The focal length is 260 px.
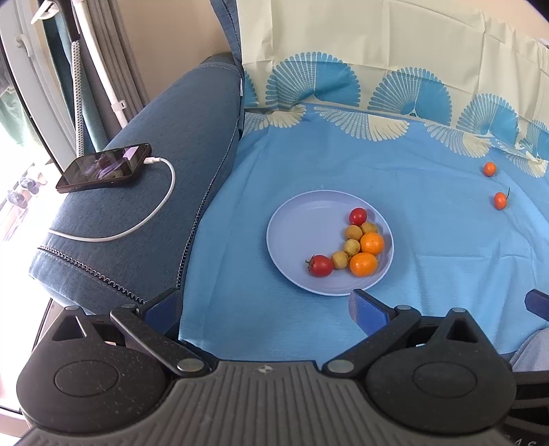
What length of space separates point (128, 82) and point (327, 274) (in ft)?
3.151

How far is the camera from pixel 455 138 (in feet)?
1.769

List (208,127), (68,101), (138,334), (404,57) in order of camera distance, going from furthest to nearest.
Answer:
1. (68,101)
2. (404,57)
3. (208,127)
4. (138,334)

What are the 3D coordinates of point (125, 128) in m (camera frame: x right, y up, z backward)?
(-0.262, 0.185, -0.390)

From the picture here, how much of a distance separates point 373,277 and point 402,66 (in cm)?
57.1

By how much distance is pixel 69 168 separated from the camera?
30.9 centimetres

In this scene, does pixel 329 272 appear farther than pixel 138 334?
Yes

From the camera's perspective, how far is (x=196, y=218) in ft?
1.317

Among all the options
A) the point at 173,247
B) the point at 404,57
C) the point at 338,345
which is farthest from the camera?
the point at 404,57

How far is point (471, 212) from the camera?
40.1 centimetres

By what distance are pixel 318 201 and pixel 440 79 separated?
548 mm

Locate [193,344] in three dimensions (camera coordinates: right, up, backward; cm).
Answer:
(-8.7, -13.5, -26.9)

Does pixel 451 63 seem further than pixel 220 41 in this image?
No

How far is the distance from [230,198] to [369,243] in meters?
0.249

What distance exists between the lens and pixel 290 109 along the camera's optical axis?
2.110 ft

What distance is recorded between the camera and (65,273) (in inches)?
8.24

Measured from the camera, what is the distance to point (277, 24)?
49.9cm

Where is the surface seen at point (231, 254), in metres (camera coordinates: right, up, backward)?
(-0.054, -0.038, -0.386)

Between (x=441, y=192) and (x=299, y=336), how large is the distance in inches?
16.21

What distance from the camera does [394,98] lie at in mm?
574

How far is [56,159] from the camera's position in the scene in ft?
2.394

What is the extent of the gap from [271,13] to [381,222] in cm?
57.6

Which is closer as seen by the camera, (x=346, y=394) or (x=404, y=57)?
(x=346, y=394)
